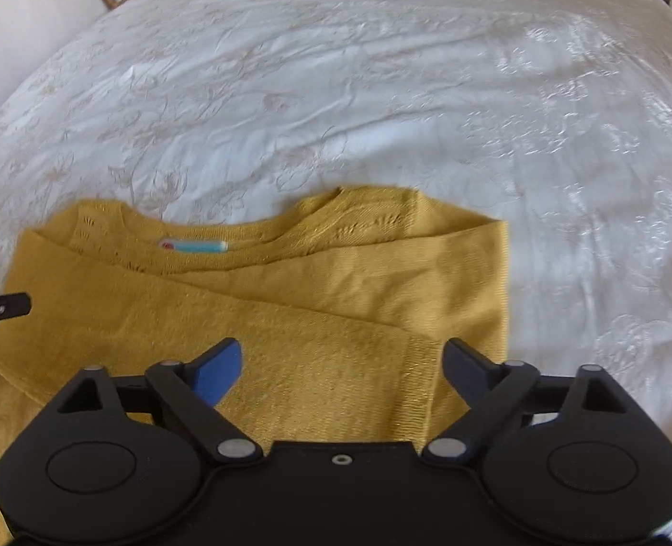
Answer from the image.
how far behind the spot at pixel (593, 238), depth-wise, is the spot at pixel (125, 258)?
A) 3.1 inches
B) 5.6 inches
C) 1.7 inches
C
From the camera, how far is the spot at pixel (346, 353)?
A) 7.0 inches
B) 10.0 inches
A
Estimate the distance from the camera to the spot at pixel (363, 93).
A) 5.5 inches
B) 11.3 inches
B
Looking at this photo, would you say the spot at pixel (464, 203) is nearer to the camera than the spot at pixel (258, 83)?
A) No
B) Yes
B
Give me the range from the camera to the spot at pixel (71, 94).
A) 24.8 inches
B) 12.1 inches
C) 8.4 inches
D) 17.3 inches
D
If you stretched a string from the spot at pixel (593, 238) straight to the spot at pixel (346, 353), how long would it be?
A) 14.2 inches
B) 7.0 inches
B
